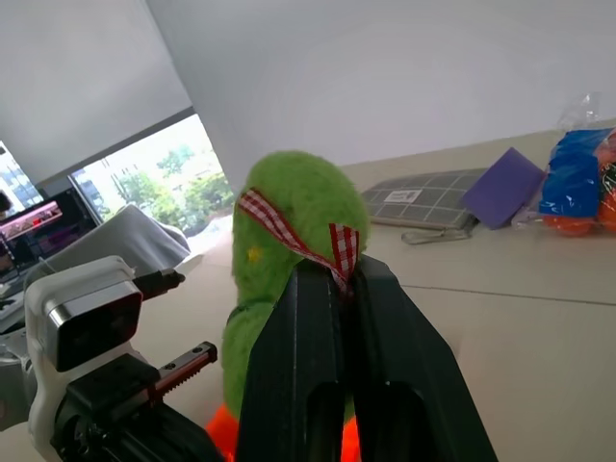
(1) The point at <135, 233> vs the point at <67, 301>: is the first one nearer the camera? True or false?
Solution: false
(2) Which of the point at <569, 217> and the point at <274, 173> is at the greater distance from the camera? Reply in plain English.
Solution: The point at <569, 217> is further away.
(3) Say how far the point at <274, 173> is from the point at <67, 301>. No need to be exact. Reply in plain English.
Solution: Best guess: 14 centimetres.
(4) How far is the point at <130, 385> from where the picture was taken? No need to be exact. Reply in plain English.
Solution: It's about 19 centimetres away.
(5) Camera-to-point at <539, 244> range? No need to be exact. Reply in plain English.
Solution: I'd estimate 34 centimetres.
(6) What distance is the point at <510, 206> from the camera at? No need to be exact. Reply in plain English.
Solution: Somewhere near 39 centimetres.
